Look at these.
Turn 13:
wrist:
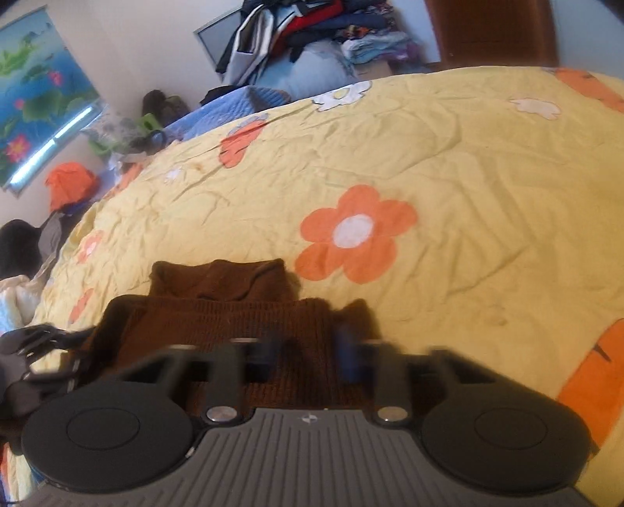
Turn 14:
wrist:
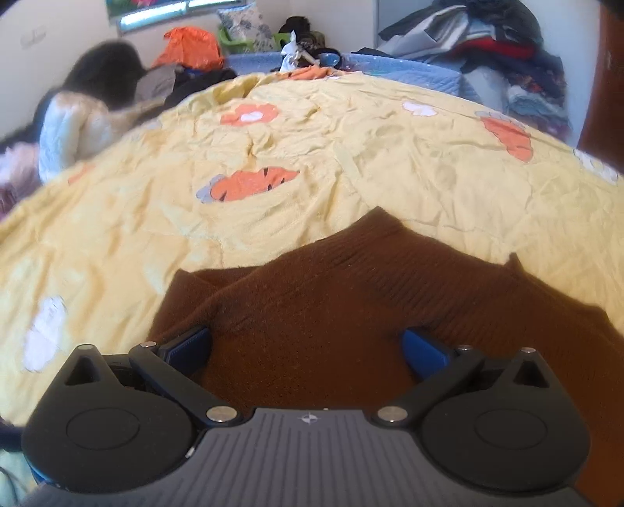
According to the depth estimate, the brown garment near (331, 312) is 14 cm from the camera.
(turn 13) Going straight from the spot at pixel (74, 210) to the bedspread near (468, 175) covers 131 cm.
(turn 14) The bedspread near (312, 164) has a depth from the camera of 30 cm.
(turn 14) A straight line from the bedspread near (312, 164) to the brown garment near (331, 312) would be 21 cm long.
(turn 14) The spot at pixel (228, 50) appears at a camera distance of 173 cm.
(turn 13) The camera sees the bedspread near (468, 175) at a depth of 21 cm.
